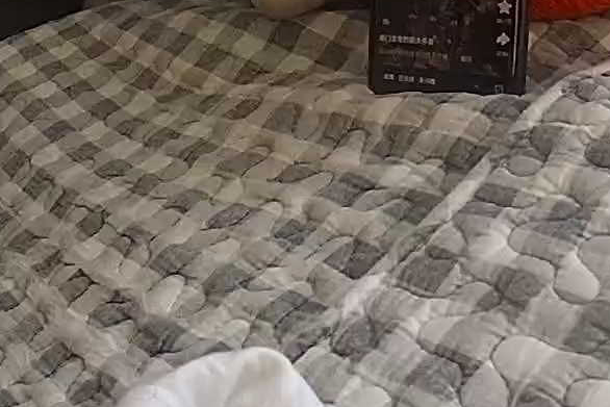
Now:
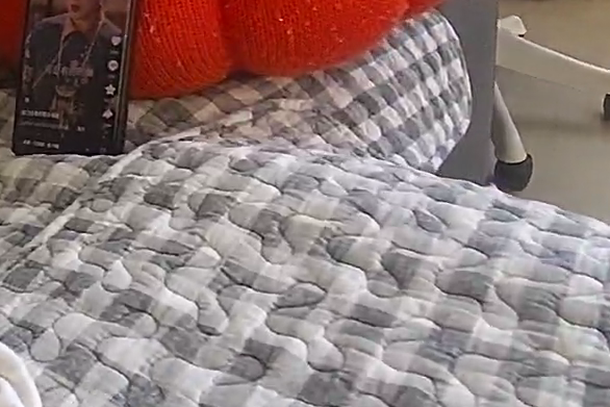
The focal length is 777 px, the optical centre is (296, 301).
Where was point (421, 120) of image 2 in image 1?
out of view
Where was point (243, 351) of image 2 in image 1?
out of view
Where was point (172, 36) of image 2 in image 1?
out of view
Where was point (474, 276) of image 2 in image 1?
out of view
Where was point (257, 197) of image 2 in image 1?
out of view
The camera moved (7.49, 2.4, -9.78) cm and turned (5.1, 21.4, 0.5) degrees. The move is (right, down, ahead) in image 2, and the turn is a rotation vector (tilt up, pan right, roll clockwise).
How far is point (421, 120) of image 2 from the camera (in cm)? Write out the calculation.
Match in image 1: out of view, so can't triangulate
Estimated depth: about 58.9 cm
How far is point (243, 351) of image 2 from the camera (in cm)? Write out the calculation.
Match in image 1: out of view, so can't triangulate
Estimated depth: about 29.7 cm
